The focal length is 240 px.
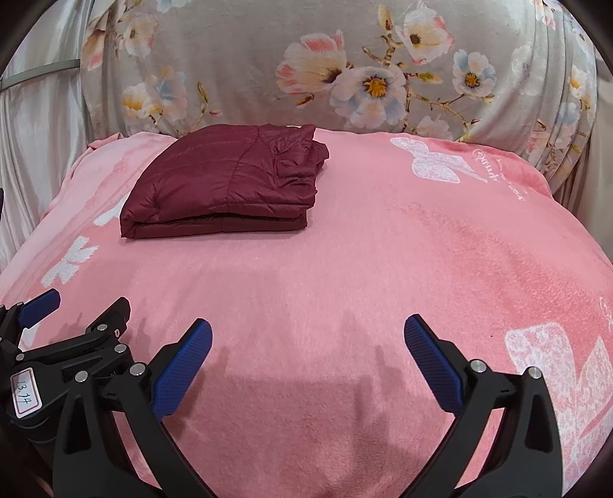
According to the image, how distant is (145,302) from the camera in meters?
0.175

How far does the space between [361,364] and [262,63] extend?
0.637m

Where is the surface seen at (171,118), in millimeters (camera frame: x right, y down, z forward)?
(-425, -409, 571)

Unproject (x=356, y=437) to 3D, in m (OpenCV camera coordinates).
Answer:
(0.028, 0.107, 0.099)

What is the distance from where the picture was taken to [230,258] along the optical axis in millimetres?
223

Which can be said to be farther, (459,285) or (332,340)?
(459,285)

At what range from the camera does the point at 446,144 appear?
565 mm

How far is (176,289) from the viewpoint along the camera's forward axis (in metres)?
0.189

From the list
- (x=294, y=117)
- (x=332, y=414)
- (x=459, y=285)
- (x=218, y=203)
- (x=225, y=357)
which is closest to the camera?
(x=332, y=414)

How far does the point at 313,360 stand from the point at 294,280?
7.6 cm

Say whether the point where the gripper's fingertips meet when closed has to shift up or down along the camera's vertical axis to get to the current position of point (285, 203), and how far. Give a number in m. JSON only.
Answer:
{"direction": "up", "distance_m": 0.080}

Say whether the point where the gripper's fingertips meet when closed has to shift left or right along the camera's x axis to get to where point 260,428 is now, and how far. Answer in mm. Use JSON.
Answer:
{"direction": "left", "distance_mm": 27}

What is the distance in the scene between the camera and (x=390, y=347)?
146mm

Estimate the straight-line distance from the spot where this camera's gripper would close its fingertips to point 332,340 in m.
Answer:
0.040

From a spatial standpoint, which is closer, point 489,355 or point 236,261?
point 489,355

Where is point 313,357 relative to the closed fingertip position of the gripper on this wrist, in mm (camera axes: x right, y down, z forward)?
(4, 35, 14)

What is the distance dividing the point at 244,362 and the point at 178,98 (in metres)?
0.726

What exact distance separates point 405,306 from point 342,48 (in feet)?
1.916

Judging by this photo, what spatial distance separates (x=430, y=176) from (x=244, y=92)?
0.505 meters

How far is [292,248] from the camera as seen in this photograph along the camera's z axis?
0.768ft

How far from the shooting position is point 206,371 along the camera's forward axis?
13.1cm

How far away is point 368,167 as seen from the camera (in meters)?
0.409

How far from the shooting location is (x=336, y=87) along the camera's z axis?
506 mm

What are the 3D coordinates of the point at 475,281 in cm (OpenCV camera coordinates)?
(16.9, 3.3, 19.0)

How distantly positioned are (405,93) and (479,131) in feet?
0.862

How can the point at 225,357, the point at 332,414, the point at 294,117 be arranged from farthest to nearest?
the point at 294,117 > the point at 225,357 > the point at 332,414

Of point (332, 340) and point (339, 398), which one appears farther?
point (332, 340)
